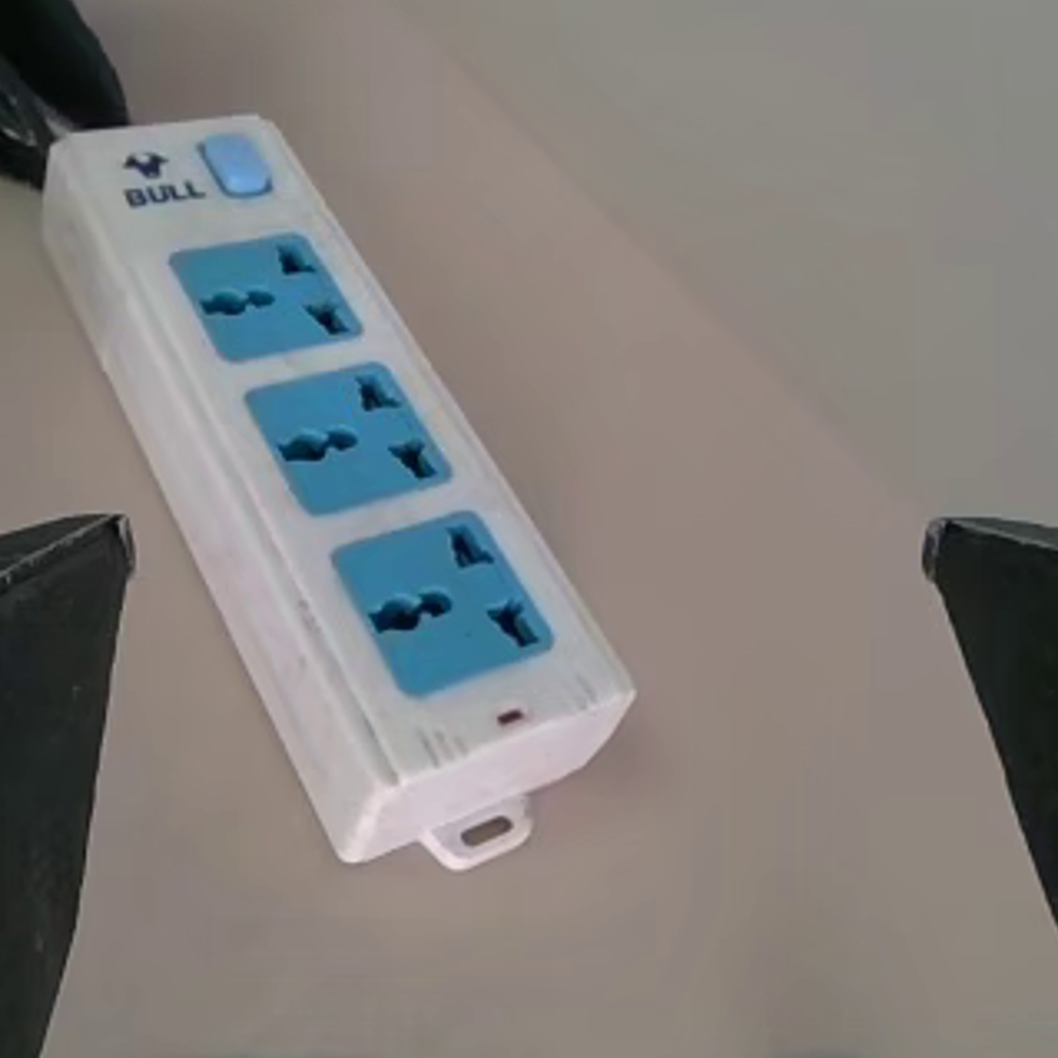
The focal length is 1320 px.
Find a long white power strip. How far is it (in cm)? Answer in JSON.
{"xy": [432, 671], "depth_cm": 24.1}
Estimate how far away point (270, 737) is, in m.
0.26
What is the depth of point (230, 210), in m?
0.30
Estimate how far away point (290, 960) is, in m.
0.23
